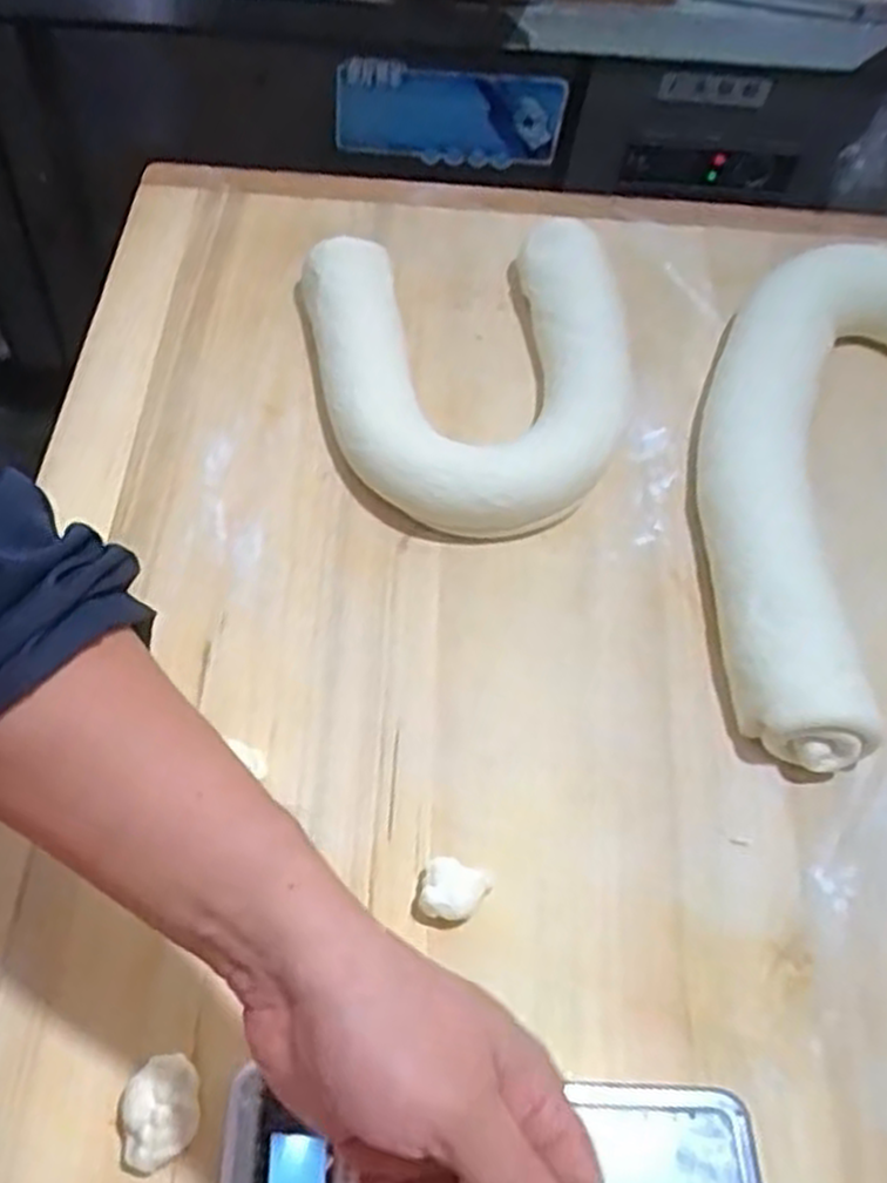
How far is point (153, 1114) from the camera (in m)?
0.394
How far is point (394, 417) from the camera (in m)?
0.576
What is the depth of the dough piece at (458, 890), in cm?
45.6
